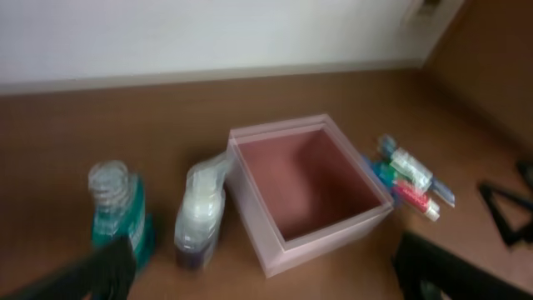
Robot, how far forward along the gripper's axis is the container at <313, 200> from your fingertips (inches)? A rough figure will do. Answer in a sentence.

Moving straight along its axis, the tool tip reaches the level of the container at <313, 200> after 13 inches.

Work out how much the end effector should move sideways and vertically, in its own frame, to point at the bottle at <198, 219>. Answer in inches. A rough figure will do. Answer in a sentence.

The in-plane displacement from the gripper axis to the bottle at <198, 219> amounts to 3 inches to the left and 4 inches down.

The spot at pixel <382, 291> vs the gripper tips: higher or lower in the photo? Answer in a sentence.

The spot at pixel <382, 291> is lower in the photo.

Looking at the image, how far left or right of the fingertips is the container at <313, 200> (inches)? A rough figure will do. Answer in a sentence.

The lateral move that lines the hand up with the container at <313, 200> is 3 inches to the right.

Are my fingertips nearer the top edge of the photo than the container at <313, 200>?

No.

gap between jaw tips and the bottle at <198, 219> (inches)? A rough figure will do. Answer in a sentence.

From the end effector fingertips to the bottle at <198, 219> it is 8 inches.

